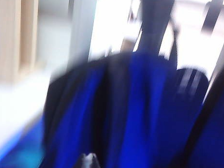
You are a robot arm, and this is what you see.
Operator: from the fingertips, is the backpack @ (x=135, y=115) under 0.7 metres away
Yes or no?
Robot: yes
